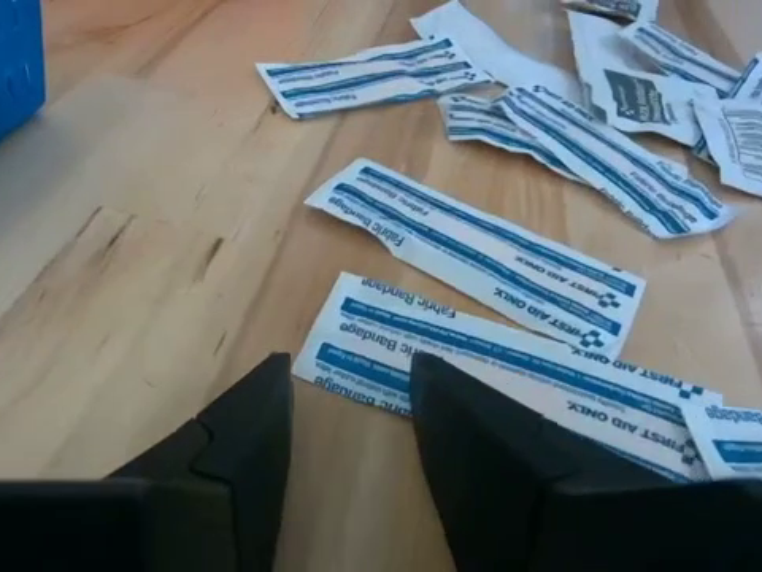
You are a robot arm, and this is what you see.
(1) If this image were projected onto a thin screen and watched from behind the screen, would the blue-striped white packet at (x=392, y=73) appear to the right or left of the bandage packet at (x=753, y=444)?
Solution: right
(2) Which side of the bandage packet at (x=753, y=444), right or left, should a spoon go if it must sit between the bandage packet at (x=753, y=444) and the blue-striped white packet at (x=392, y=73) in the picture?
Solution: left
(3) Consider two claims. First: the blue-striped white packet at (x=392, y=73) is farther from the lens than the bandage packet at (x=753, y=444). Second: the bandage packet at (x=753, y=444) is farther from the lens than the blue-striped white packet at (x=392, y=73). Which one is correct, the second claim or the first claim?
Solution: the first claim
